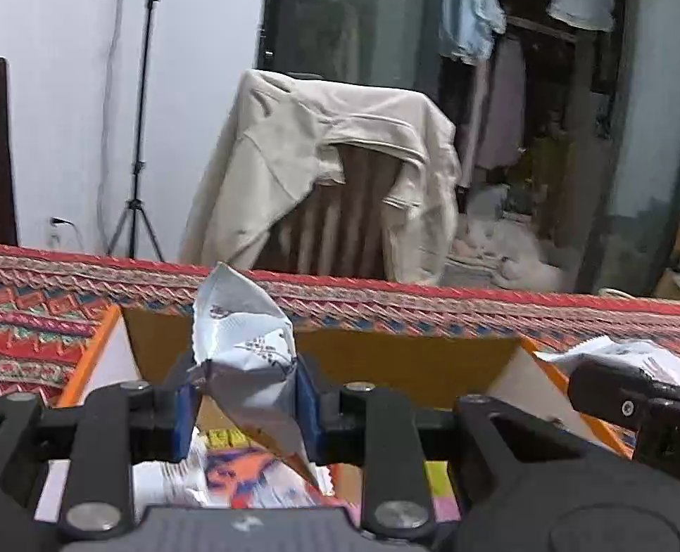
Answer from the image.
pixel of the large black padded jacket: not in this picture
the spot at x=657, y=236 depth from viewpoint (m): 2.5
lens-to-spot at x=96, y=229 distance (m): 1.6
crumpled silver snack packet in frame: yes
